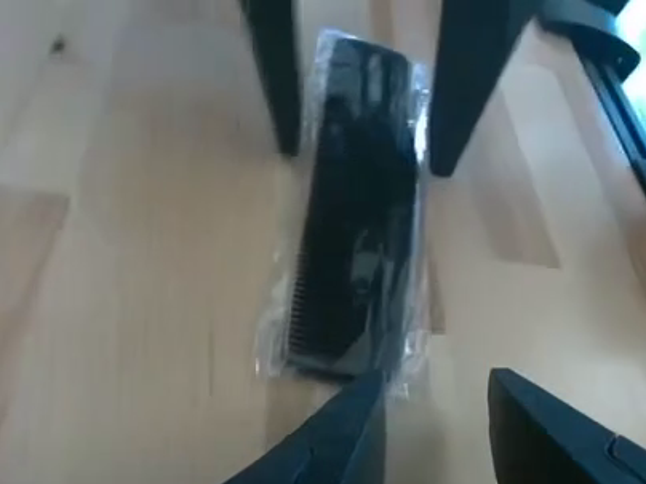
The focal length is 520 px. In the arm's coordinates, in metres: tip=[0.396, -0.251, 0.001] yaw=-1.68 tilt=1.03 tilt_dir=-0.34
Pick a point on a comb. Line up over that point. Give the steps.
Comb: at (349, 304)
Going straight down, the gripper lands at: (426, 401)
Offset right in the image ≈ -0.020 m
Offset up in the image ≈ 0.020 m
Image right, in the arm's axes = (cos(yaw), sin(yaw)) = (cos(-1.68), sin(-1.68)) = (-0.109, -0.994)
Image up, in the arm's axes = (-sin(yaw), cos(yaw)) = (0.994, -0.109)
Move = offset right × image right + offset up × image up = -0.020 × (-0.109, -0.994) + 0.020 × (0.994, -0.109) = (0.022, 0.018) m
New position = tip + move = (0.396, -0.251) + (0.022, 0.018) = (0.418, -0.233) m
Length of the move = √(0.022² + 0.018²) = 0.028 m
Lined up before the move (within 0.02 m)? 0.028 ≥ 0.02, so no
